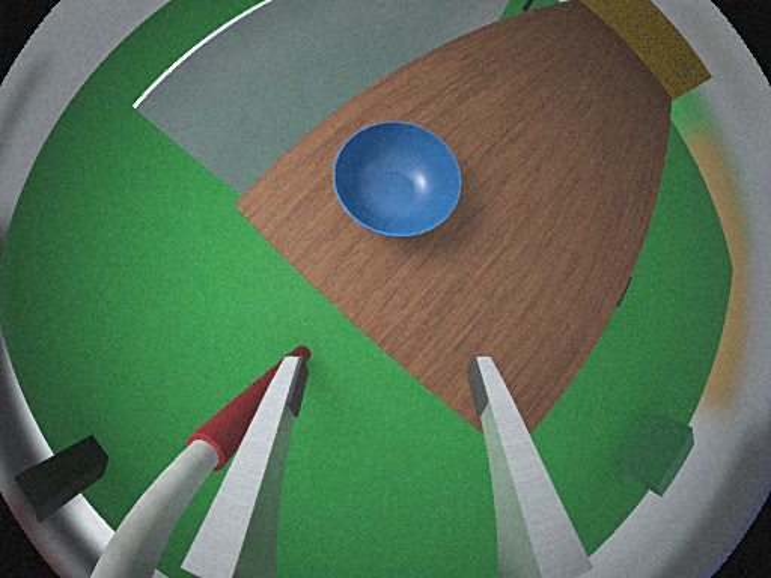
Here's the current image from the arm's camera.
Q1. Left or right: which way must the jaws travel to line up with the bowl located at (396, 179)?
A1. Looks like right.

Q2. Should the end effector go left or right so it's aligned with the surface at (434, 292)?
A2. Should be right.

Q3. What is the fingertip distance to the surface at (399, 146) (cm)?
A3. About 38 centimeters straight-line.

Q4. Is the surface at (473, 197) within a radius of 50 centimeters around the gripper fingertips?
A4. Yes

Q5. How far ahead, along the approach direction, is the bowl located at (396, 179) from the gripper fingers (cm)?
A5. Close to 36 centimeters.

Q6. How far in front of the end effector tip, along its axis, is the surface at (434, 292) (cm)?
A6. The surface at (434, 292): 26 centimeters.

